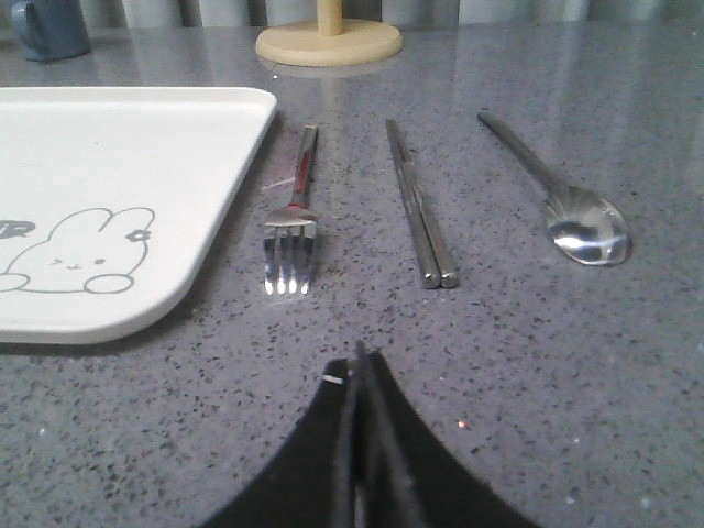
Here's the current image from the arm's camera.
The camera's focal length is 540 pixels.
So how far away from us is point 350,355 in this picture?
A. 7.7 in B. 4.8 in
A.
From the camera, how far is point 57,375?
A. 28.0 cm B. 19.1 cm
B.
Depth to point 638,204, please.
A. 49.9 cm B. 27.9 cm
B.
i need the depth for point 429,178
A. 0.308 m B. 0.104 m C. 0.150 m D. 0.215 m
A.
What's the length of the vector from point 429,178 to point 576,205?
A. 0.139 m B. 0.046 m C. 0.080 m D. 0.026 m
C.
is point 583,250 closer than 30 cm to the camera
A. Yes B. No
A.
